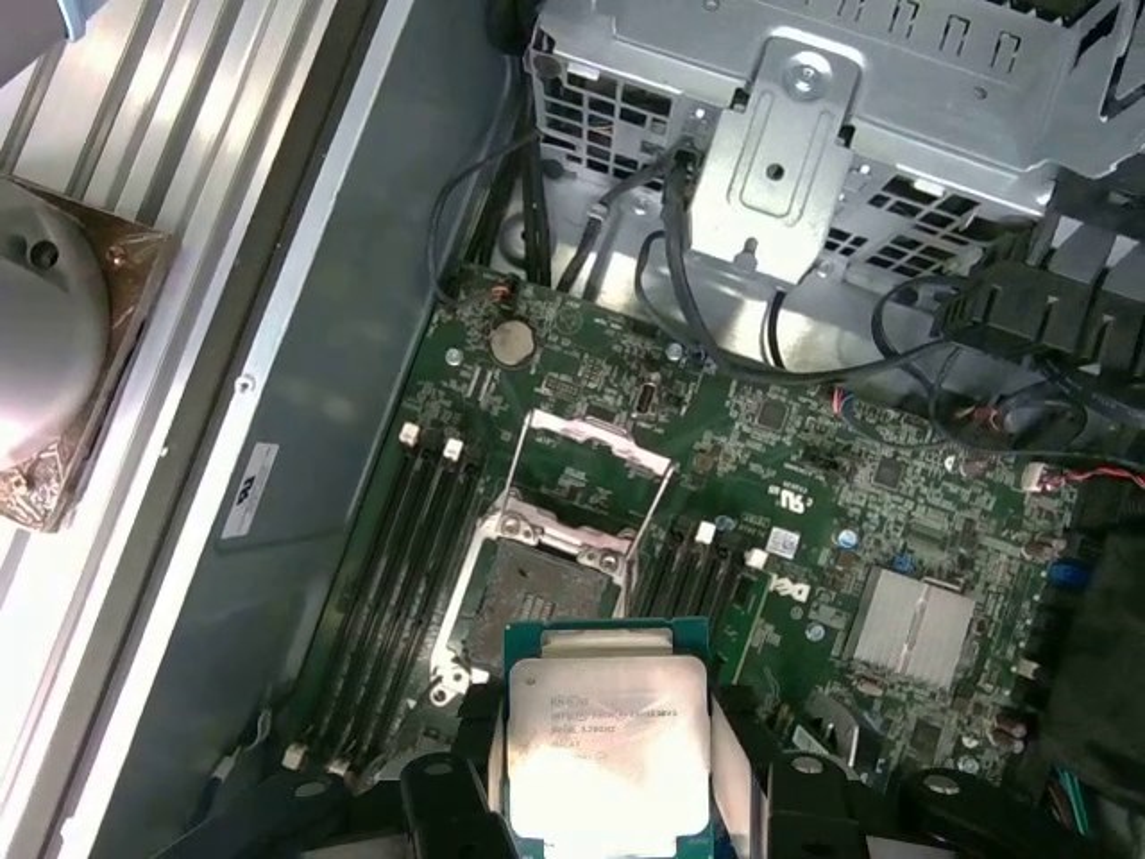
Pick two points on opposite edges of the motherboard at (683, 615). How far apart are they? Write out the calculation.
Real span ≈ 30.8 cm
Opposite edges: (361, 505), (1023, 732)
Span in pixels = √((1023 − 361)² + (732 − 505)²) = 700 px
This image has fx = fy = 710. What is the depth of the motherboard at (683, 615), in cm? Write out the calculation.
Depth = focal length × real span / span in pixels = 710 × 30.8 / 700 = 31.2 cm
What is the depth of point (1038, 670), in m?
0.307
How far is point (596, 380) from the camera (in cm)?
32.5
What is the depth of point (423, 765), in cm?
11.2
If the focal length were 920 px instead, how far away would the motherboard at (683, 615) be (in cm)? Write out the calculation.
Depth = focal length × real span / span in pixels = 920 × 30.8 / 700 = 40.5 cm
